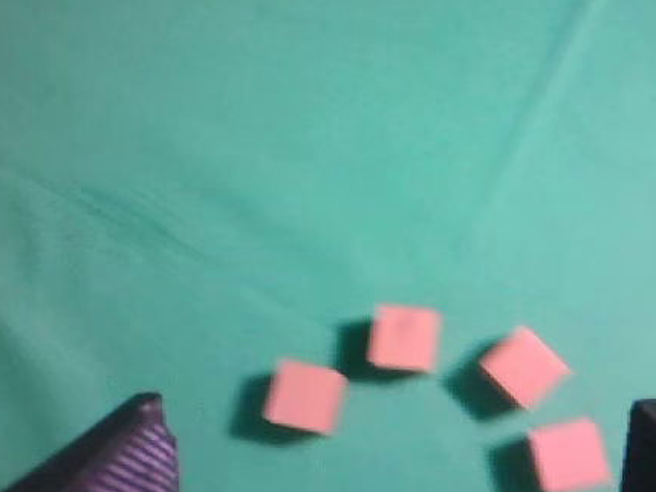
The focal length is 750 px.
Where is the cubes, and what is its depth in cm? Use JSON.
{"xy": [407, 338], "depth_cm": 37.1}
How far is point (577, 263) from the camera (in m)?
0.41
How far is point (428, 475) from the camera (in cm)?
38.2
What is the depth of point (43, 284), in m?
0.42
